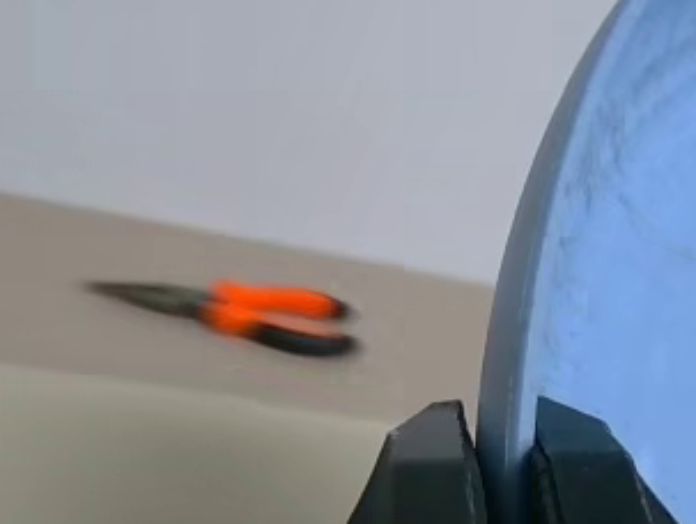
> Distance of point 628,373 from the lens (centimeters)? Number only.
12.0
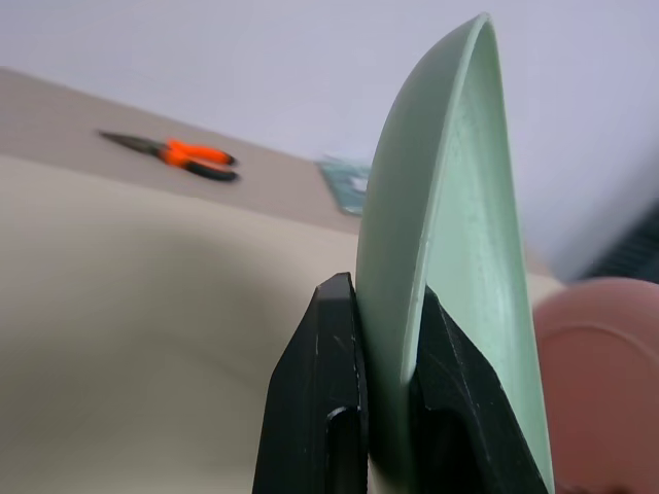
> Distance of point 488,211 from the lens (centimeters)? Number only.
20.0
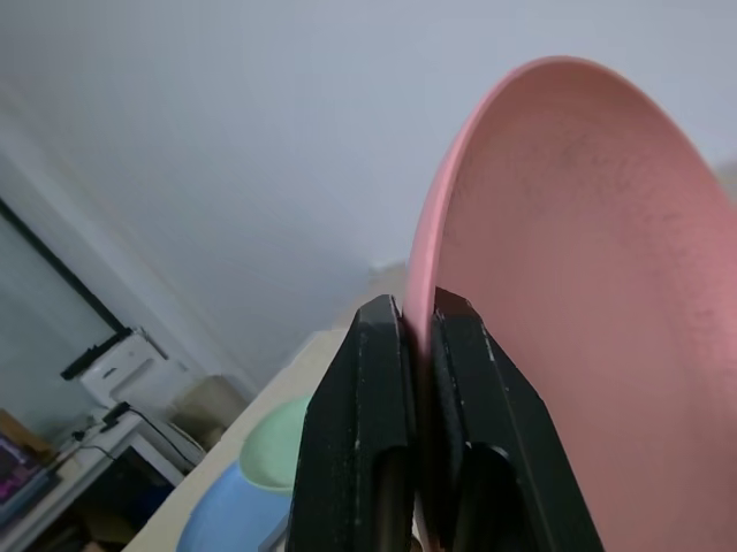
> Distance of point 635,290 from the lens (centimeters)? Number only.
17.6
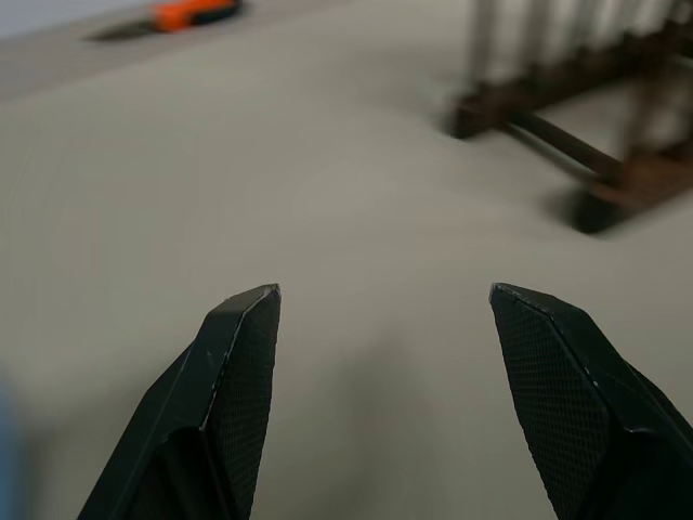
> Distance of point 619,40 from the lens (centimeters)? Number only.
28.1
